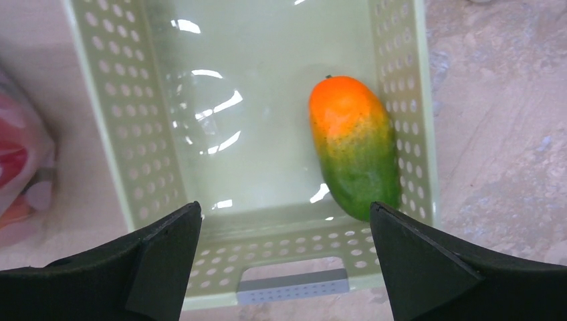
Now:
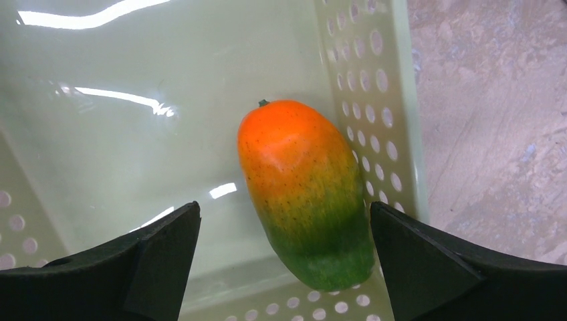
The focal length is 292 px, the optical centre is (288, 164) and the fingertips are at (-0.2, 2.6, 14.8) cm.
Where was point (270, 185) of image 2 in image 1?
[328, 127]
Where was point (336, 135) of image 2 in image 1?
[378, 102]
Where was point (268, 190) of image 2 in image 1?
[327, 130]
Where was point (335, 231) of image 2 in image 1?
[370, 165]
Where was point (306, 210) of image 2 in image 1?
[351, 146]
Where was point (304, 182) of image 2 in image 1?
[352, 126]
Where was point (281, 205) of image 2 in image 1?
[335, 141]
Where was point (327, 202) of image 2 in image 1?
[366, 142]
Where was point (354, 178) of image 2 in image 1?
[387, 131]
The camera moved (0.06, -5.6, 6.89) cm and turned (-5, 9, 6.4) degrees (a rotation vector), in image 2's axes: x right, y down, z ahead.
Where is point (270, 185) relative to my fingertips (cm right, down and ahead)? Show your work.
Same point in image 1: (328, 127)
Lens distortion: small
With the camera's turn undone = (328, 127) rotated by (5, -9, -6.4) degrees = (276, 99)
Disparity in y = 99 − 185 = -86 px
Pixels from centre = 99 − 164 = -65 px
Depth = (focal length × move down − pixels from centre × move ahead) / disparity = (292 × (-5.6) − (-65) × 6.89) / (-86) = (-1635.2 − (-447.85)) / (-86) = -1187.35 / (-86) = 13.8 cm
Right of the camera = (x − centre x) × depth / focal length = (270 − 288) × 13.8 / 292 = -0.9 cm
Down from the camera = (y − centre y) × depth / focal length = (185 − 164) × 13.8 / 292 = 1.0 cm
From the fingertips = (right, down, depth) − fingertips = (-0.9, 1.0, 13.8) − (-0.2, 2.6, 14.8) = (-0.7, -1.6, -1.0) cm
Between the fingers? no
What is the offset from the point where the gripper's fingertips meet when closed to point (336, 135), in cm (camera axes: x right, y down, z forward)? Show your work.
Same point in image 1: (378, 102)
Lens distortion: small
With the camera's turn undone = (378, 102) rotated by (5, -9, -6.4) degrees = (323, 70)
Disparity in y = 70 − 135 = -65 px
Pixels from centre = 70 − 164 = -94 px
Depth = (focal length × move down − pixels from centre × move ahead) / disparity = (292 × (-5.6) − (-94) × 6.89) / (-65) = (-1635.2 − (-647.66)) / (-65) = -987.54 / (-65) = 15.2 cm
Right of the camera = (x − centre x) × depth / focal length = (336 − 288) × 15.2 / 292 = 2.5 cm
Down from the camera = (y − centre y) × depth / focal length = (135 − 164) × 15.2 / 292 = -1.5 cm
From the fingertips = (right, down, depth) − fingertips = (2.5, -1.5, 15.2) − (-0.2, 2.6, 14.8) = (2.7, -4.1, 0.4) cm
Between the fingers? no
